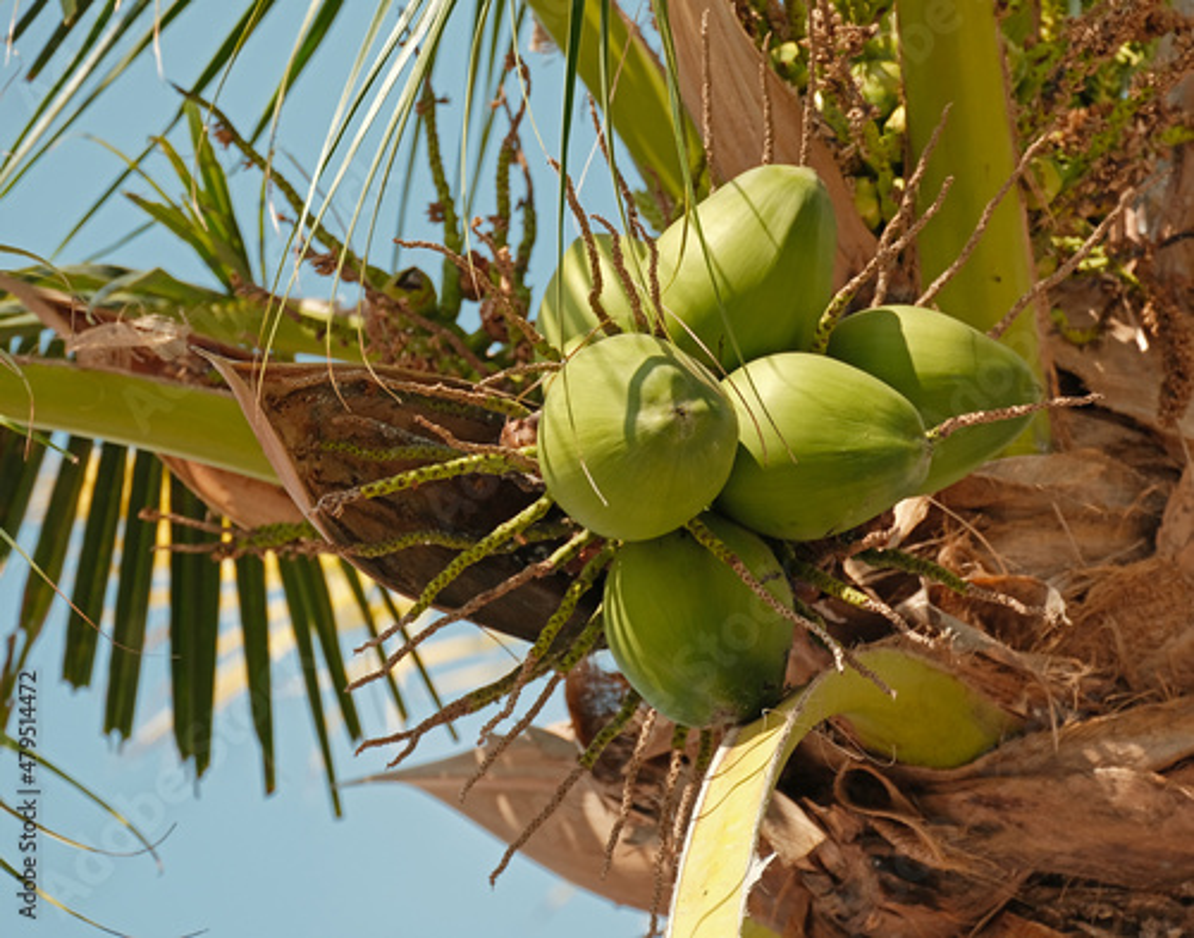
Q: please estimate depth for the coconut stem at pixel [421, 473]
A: 2158 mm
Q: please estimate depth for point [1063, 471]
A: 2496 mm
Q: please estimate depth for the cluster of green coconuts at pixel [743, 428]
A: 2076 mm
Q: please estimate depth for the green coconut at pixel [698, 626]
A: 2090 mm
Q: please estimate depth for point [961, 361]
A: 2164 mm
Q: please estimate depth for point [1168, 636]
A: 2498 mm
